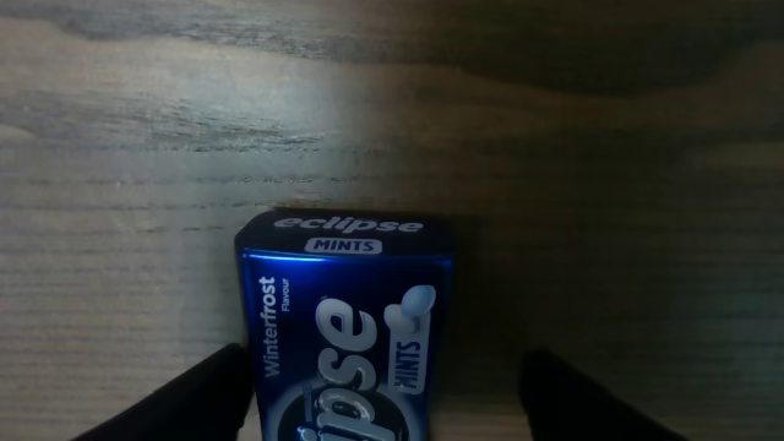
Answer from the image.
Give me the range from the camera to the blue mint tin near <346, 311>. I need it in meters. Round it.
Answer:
0.07 metres
